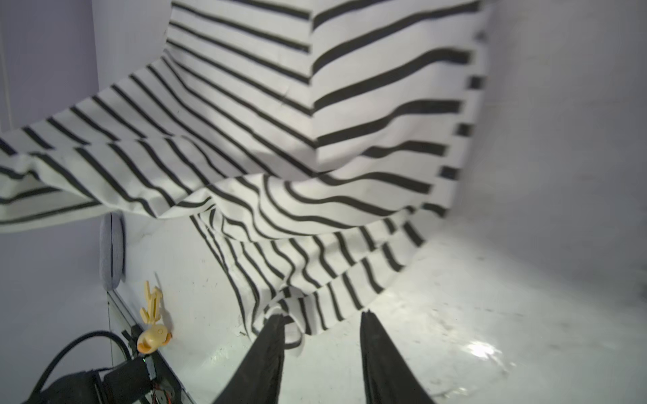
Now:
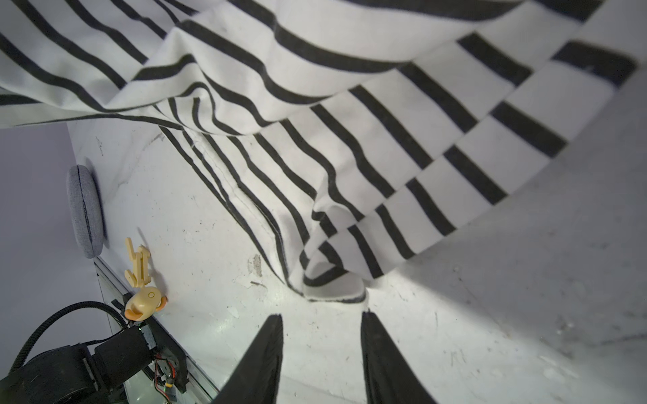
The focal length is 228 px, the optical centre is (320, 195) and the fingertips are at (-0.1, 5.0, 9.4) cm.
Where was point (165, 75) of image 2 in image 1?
[196, 206]
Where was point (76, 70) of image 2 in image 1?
[146, 192]
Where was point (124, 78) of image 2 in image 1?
[173, 199]
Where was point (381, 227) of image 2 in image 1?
[314, 304]
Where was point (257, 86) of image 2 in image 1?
[249, 219]
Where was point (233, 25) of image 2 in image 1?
[237, 190]
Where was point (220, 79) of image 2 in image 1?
[227, 214]
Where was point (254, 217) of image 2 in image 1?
[244, 288]
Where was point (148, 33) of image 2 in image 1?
[191, 175]
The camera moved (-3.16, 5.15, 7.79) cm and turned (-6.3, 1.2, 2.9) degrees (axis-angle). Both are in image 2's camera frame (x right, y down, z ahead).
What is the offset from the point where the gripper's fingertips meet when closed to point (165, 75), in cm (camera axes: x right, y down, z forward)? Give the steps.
In image 1: (196, 206)
Lens distortion: small
With the camera's turn undone = (196, 206) rotated by (6.3, -1.2, -2.9) degrees = (190, 187)
Shift in y = 187 - 75 = 112 px
Pixels from centre = 187 - 195 = -8 px
Depth = (focal length * move down - pixels from centre * move ahead) / shift = (228 * 5.15 - (-8) * 7.79) / 112 = (1174.2 - (-62.32)) / 112 = 1236.52 / 112 = 11.0 cm
Right of the camera ≈ -7.5 cm
Down from the camera ≈ -5.4 cm
Offset = (right, down, depth) - fingertips = (-7.5, -5.4, 11.0) - (-0.1, 5.0, 9.4) = (-7.4, -10.4, 1.6) cm
Between the fingers? no
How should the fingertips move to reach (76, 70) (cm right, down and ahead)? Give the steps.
In image 1: (146, 192)
Lens distortion: small
With the camera's turn undone = (146, 192) rotated by (6.3, -1.2, -2.9) degrees = (137, 176)
Shift in y = 176 - 70 = 106 px
Pixels from centre = 176 - 195 = -19 px
Depth = (focal length * move down - pixels from centre * move ahead) / shift = (228 * 5.15 - (-19) * 7.79) / 106 = (1174.2 - (-148.01)) / 106 = 1322.21 / 106 = 12.5 cm
Right of the camera ≈ -13.4 cm
Down from the camera ≈ -6.5 cm
Offset = (right, down, depth) - fingertips = (-13.4, -6.5, 12.5) - (-0.1, 5.0, 9.4) = (-13.3, -11.5, 3.1) cm
Between the fingers? no
